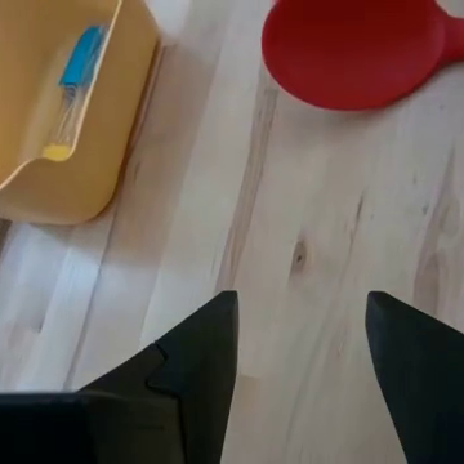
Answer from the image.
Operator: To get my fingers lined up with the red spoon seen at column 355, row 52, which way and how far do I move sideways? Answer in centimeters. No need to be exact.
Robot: 4 to the right
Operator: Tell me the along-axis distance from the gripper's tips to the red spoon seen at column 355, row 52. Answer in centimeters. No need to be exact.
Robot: 15
